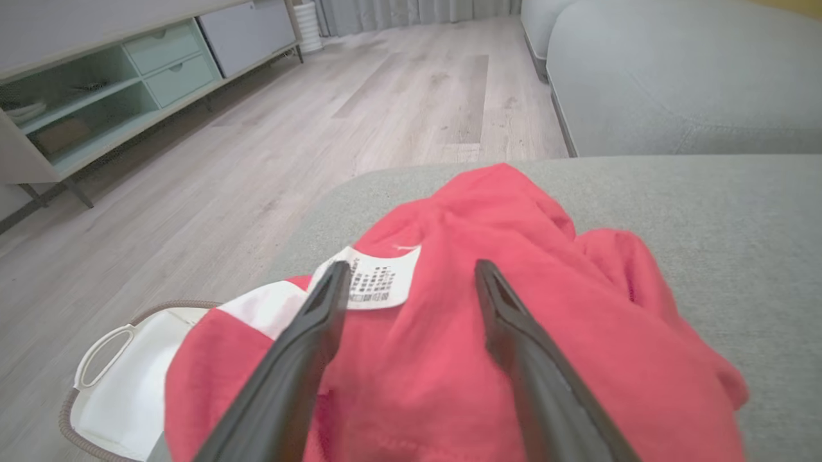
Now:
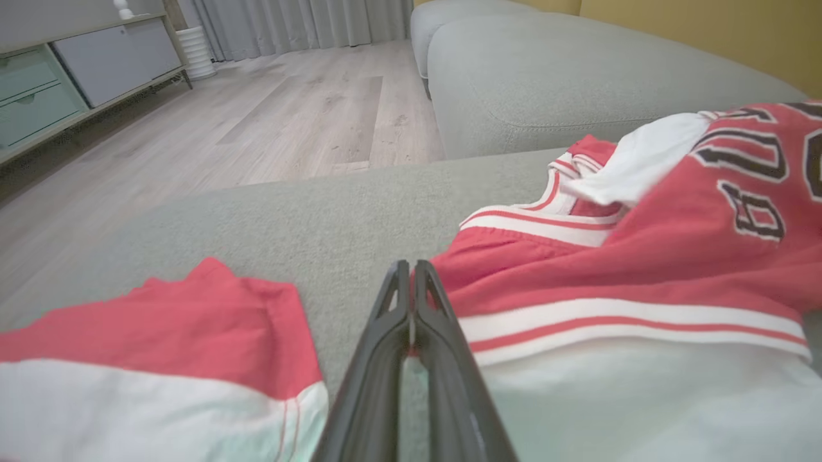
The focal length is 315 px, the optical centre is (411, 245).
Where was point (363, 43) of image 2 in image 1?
[464, 19]
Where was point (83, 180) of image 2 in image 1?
[219, 143]
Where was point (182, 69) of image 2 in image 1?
[296, 44]
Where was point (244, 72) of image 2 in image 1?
[349, 48]
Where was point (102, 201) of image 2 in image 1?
[238, 163]
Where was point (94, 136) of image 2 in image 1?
[223, 103]
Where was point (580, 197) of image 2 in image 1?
out of view
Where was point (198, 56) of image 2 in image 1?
[310, 31]
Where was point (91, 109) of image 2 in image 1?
[224, 78]
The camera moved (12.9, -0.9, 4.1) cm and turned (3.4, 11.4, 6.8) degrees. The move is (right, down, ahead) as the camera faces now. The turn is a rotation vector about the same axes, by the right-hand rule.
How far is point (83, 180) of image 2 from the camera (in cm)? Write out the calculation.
Same point in image 1: (219, 143)
Lens distortion: too large to triangulate
Depth by eye ≈ 123.0 cm
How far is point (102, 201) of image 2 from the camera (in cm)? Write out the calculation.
Same point in image 1: (238, 163)
Lens distortion: too large to triangulate
Depth by eye ≈ 107.8 cm
